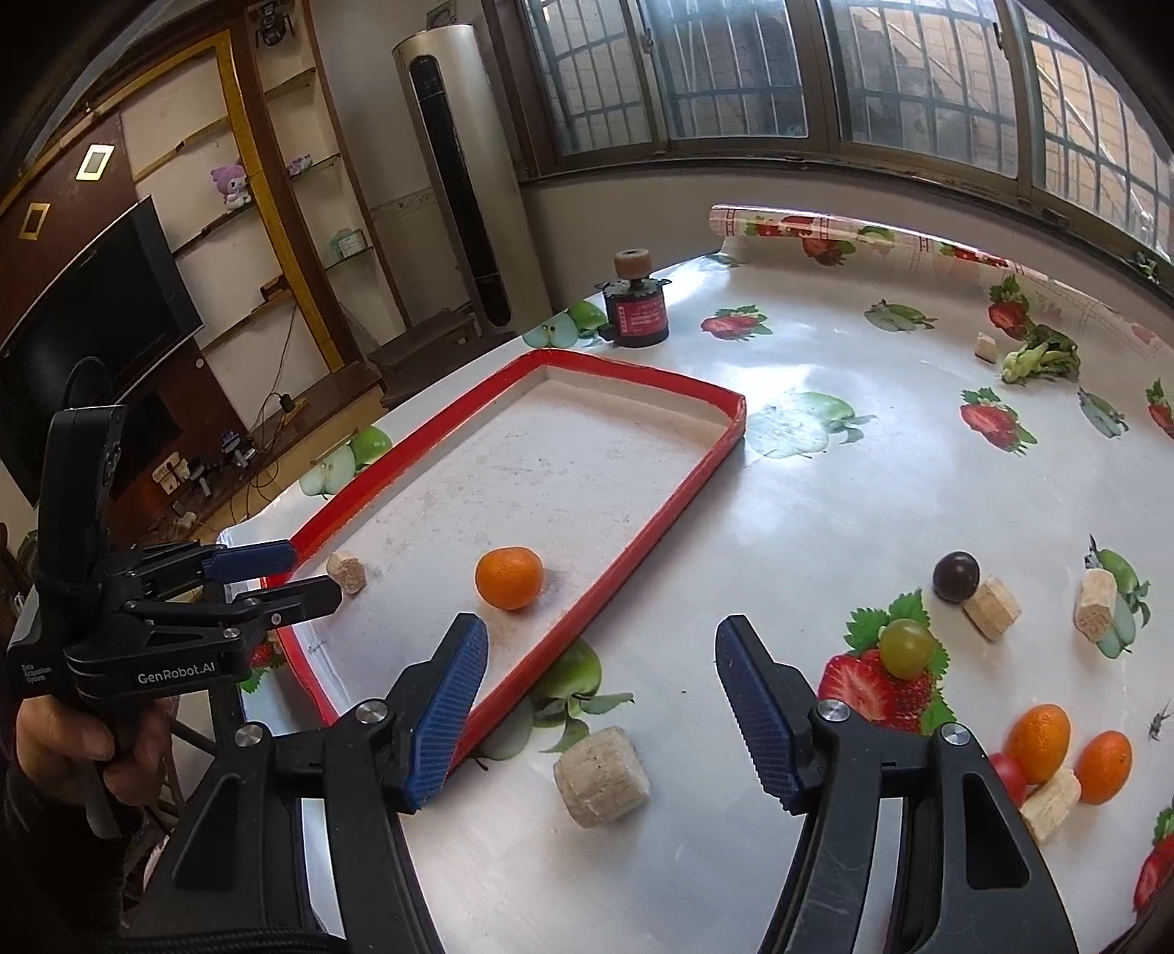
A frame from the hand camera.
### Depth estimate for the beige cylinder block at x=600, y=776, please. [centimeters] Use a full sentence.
The beige cylinder block at x=600, y=776 has a depth from the camera of 13.7 cm.

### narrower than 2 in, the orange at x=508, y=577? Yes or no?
Yes

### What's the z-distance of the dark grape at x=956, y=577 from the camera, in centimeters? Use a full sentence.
The camera is separated from the dark grape at x=956, y=577 by 16.5 cm.

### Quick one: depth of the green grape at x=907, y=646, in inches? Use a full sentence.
The camera is separated from the green grape at x=907, y=646 by 6.0 in.

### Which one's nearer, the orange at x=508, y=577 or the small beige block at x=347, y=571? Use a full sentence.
Weighing the orange at x=508, y=577 against the small beige block at x=347, y=571 for camera distance, the nearer is the orange.

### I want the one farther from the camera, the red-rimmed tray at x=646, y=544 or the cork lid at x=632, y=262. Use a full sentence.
Comparing the cork lid at x=632, y=262 and the red-rimmed tray at x=646, y=544, the more distant object is the cork lid.

